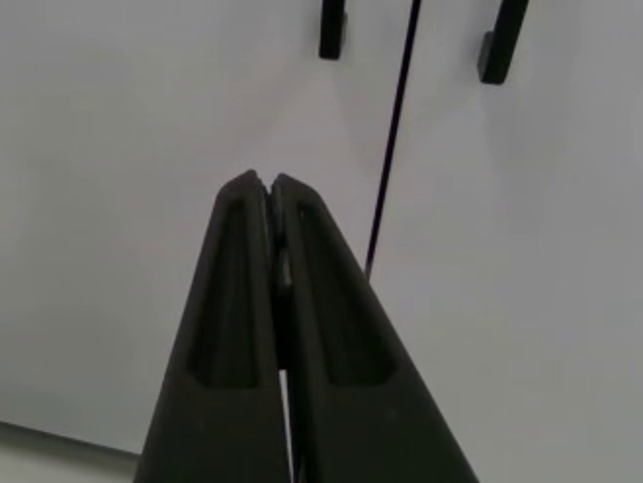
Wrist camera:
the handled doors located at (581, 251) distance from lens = 383 mm
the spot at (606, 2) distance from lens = 295 mm
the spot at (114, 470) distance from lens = 719 mm
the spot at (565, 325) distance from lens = 422 mm
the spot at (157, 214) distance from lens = 413 mm
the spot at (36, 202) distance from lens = 422 mm
